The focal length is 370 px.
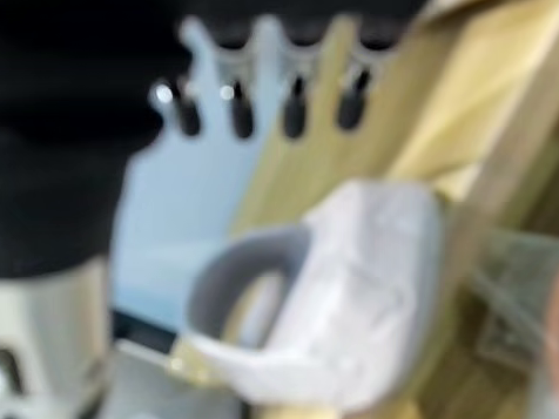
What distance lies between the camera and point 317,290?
0.11 m

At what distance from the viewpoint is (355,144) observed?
0.862 ft

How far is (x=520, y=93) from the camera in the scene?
107 mm

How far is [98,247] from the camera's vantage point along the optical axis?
0.242ft

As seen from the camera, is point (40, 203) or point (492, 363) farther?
point (492, 363)

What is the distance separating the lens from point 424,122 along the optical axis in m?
0.18

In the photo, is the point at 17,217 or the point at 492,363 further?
the point at 492,363

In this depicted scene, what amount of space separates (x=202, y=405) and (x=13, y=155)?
205 mm

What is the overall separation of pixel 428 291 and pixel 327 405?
0.05 metres

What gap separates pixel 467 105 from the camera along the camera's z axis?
0.14 metres

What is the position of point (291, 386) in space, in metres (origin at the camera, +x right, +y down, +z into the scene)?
(0.004, 0.056, 0.118)

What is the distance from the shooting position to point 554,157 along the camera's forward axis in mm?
301

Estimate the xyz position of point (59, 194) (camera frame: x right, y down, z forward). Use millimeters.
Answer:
(-36, -3, 61)

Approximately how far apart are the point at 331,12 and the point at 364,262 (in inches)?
2.34

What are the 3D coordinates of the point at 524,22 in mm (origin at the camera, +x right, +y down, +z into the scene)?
(81, -62, 122)

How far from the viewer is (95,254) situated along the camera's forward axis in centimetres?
7.5

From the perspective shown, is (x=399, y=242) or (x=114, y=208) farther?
(x=399, y=242)

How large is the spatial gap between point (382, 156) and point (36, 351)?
19.3cm

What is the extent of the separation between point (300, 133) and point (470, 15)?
0.10 meters

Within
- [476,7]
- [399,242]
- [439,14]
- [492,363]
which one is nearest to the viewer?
[399,242]

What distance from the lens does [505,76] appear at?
119 mm

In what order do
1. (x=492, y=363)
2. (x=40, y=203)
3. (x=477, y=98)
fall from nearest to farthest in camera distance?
1. (x=40, y=203)
2. (x=477, y=98)
3. (x=492, y=363)
